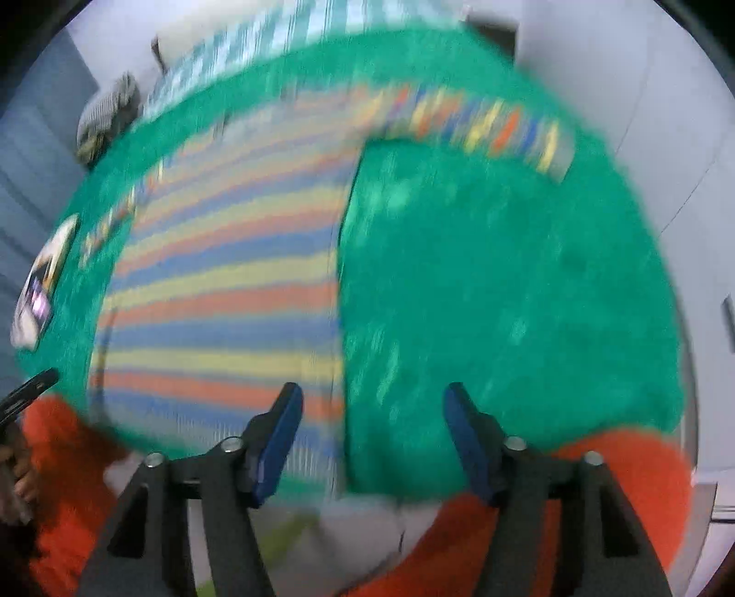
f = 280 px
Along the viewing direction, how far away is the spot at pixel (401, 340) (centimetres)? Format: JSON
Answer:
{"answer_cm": 19.5}
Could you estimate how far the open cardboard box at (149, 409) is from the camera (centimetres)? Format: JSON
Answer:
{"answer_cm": null}
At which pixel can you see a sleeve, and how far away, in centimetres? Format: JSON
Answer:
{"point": [477, 123], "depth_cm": 25.8}
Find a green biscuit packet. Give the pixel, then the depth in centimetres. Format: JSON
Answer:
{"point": null, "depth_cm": null}
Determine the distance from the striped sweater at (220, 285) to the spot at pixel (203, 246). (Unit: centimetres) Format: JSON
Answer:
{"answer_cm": 6.4}
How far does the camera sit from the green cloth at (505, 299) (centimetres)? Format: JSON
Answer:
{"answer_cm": 19.1}
